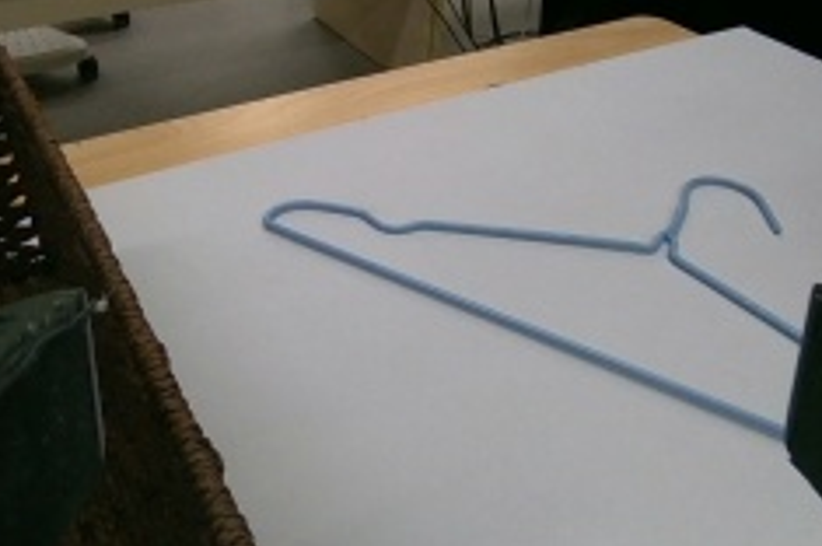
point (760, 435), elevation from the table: 0.0cm
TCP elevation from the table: 17.3cm
